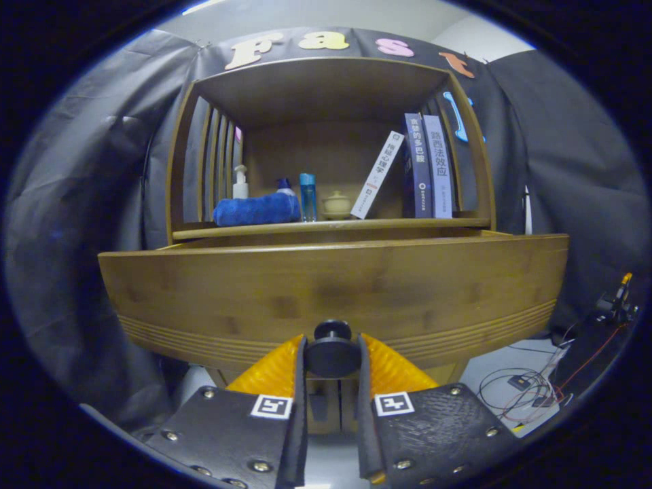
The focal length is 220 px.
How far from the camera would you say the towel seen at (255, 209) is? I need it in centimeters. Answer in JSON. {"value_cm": 41.6}
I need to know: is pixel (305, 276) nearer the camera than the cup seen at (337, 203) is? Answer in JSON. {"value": true}
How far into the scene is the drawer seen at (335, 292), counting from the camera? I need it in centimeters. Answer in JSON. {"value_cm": 15.9}
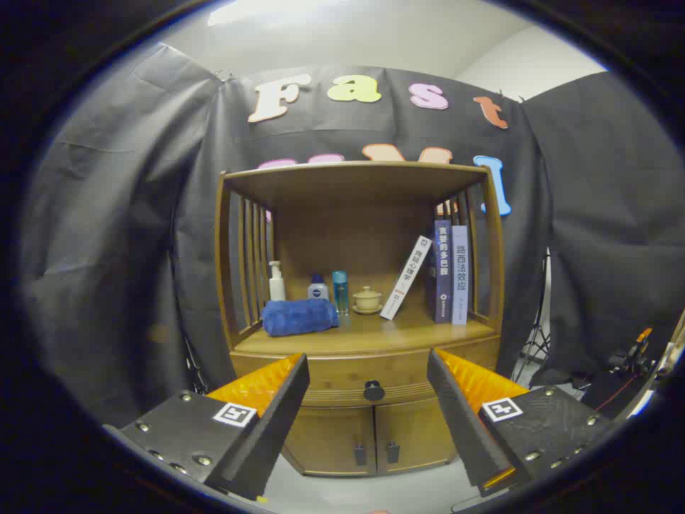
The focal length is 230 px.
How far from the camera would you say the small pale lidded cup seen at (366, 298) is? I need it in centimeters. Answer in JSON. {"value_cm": 65.9}
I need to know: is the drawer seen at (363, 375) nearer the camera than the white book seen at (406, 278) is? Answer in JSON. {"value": true}
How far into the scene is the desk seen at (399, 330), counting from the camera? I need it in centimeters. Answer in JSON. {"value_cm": 50.3}
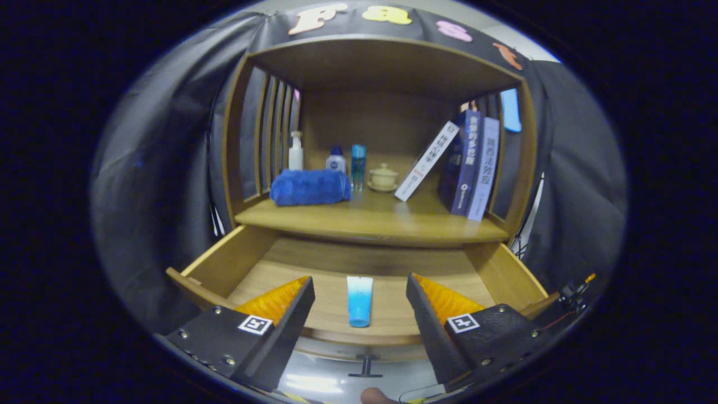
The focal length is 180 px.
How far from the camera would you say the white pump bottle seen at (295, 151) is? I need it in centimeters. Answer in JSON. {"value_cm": 49.2}
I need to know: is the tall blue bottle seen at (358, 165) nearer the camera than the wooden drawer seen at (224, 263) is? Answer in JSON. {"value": false}
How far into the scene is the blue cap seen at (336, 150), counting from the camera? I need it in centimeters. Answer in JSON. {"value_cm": 53.5}
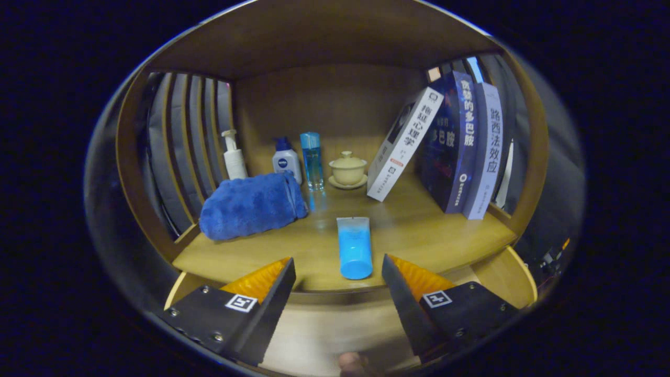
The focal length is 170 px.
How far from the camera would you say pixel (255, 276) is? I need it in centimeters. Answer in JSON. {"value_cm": 10.3}
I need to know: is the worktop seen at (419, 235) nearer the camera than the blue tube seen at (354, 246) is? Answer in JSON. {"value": false}
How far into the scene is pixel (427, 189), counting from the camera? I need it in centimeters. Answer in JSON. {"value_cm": 36.0}
